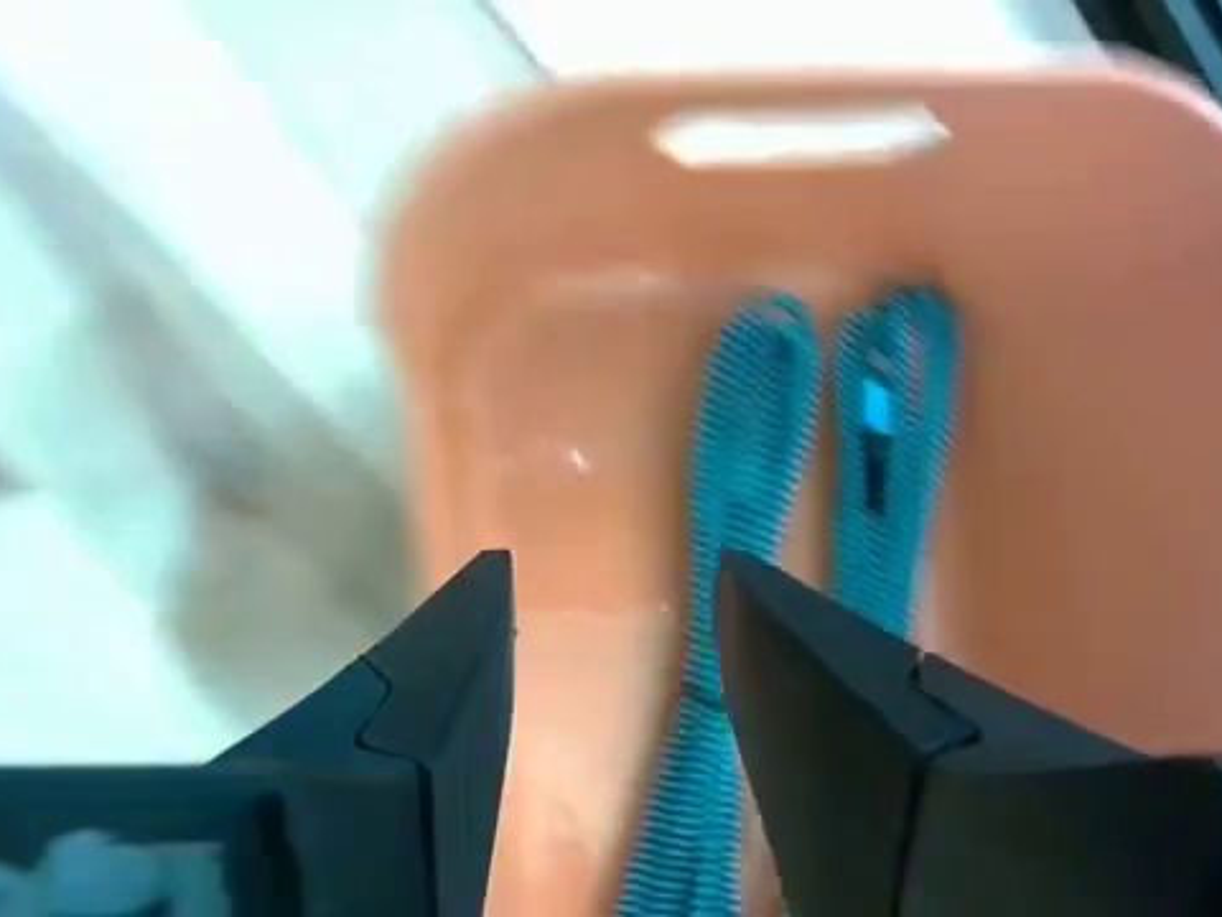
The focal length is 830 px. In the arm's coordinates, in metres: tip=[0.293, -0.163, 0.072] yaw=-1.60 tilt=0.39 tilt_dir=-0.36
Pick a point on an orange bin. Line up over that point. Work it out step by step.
Orange bin: at (1085, 215)
Going straight down, the gripper lands at: (552, 538)
Error right in the picture ~ 0.100 m
Error up in the picture ~ 0.066 m
Picture right, in the arm's axes = (cos(yaw), sin(yaw)) = (cos(-1.60), sin(-1.60)) = (-0.029, -1.000)
Picture up, in the arm's axes = (-sin(yaw), cos(yaw)) = (1.000, -0.029)
Move = error right * picture right + error up * picture up = 0.100 * (-0.029, -1.000) + 0.066 * (1.000, -0.029) = (0.063, -0.102) m
New position = tip + move = (0.293, -0.163) + (0.063, -0.102) = (0.356, -0.265) m
Distance to move = sqrt(0.063**2 + (-0.102)**2) = 0.120 m
Lined up to begin with (within 0.02 m)? 0.120 >= 0.02, so no
